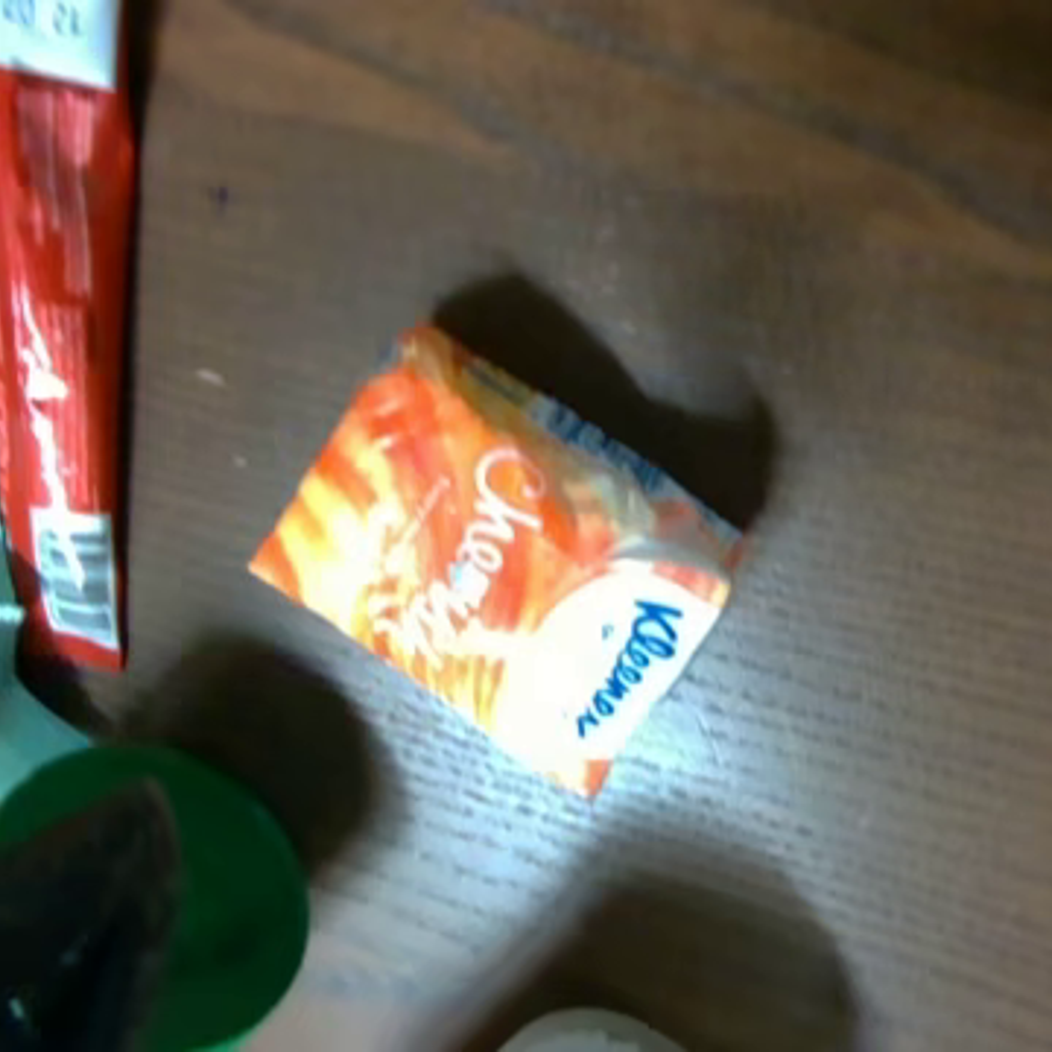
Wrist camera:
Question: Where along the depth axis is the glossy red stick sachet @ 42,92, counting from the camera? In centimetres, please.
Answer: 16.5 cm.

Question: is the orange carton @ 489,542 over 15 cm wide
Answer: No.

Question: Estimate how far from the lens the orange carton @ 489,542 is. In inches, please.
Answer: 6.0 in.

